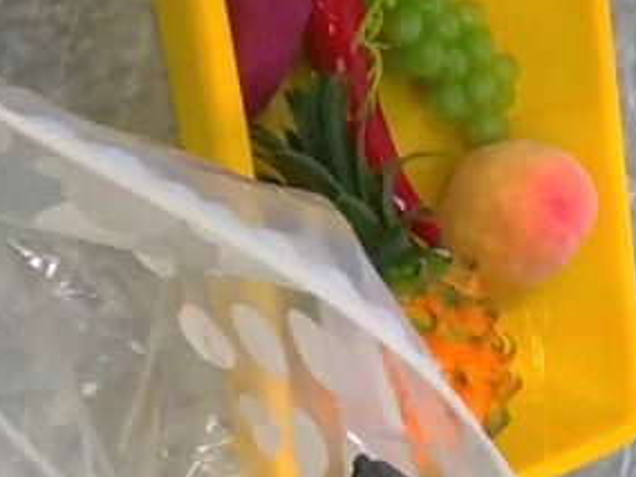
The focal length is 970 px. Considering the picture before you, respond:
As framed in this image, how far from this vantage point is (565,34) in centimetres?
54.8

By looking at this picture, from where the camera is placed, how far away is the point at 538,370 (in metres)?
0.584

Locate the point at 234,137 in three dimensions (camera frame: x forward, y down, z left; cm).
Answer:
(39.8, -4.0, 3.5)

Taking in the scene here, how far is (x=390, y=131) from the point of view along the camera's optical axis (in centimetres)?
53.0

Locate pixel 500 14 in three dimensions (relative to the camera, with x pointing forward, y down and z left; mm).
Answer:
(572, -122, -98)

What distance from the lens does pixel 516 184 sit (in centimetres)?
50.3

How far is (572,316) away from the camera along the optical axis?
1.871ft

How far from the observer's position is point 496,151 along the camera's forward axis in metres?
0.520

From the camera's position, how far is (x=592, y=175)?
1.801 feet

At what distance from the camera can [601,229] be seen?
54.9 centimetres

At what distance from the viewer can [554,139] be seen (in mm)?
562
